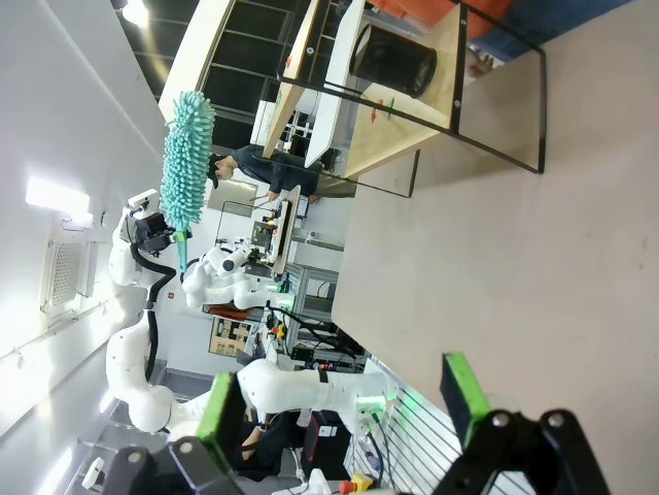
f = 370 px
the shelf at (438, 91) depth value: 0.43 meters.
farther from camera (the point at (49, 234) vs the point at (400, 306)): The point at (49, 234).
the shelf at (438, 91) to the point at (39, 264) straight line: 2.74 meters.
